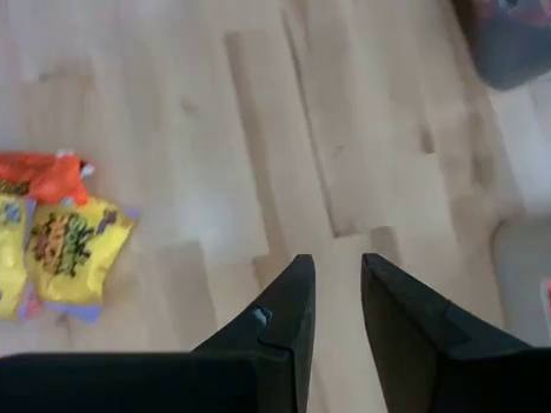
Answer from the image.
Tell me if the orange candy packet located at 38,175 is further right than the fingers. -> nope
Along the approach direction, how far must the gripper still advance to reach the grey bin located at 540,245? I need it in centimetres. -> 10.5
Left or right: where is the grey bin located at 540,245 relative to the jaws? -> right
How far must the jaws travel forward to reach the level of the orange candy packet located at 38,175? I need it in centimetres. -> 11.8
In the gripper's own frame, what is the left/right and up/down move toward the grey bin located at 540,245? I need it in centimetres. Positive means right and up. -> (12.4, -4.2)
